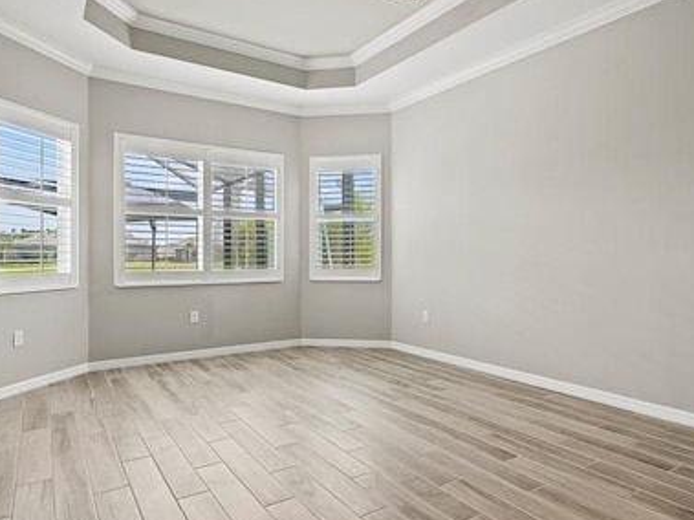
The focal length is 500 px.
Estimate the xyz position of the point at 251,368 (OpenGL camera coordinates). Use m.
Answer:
(-0.88, -1.01, -4.72)

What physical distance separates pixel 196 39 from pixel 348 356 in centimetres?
334

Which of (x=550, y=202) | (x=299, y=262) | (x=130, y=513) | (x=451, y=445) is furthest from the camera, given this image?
(x=299, y=262)

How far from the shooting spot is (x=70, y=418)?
3368 mm

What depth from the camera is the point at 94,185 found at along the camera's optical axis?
186 inches

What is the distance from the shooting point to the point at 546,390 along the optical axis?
3.89 metres

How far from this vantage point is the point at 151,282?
16.4 ft

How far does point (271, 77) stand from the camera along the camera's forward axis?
16.6 feet

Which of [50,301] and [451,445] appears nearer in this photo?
[451,445]

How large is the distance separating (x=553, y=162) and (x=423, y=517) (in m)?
2.95

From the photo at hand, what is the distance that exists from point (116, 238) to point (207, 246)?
87 cm

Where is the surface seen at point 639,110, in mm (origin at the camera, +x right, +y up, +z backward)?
(1978, 1006, -3327)

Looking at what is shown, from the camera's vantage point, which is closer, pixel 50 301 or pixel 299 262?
pixel 50 301

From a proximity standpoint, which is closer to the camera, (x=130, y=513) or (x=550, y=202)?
(x=130, y=513)

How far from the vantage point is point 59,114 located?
434cm

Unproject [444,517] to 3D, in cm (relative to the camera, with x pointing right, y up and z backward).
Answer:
(40, -105, -203)

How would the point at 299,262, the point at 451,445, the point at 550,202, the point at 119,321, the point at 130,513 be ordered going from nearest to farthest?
the point at 130,513 → the point at 451,445 → the point at 550,202 → the point at 119,321 → the point at 299,262

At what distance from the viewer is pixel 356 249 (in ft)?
19.1

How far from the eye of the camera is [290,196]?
5832mm

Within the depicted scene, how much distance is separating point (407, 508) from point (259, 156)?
14.2ft

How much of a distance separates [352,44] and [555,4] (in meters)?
2.02

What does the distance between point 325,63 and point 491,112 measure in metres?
1.81

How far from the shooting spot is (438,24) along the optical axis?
410 cm
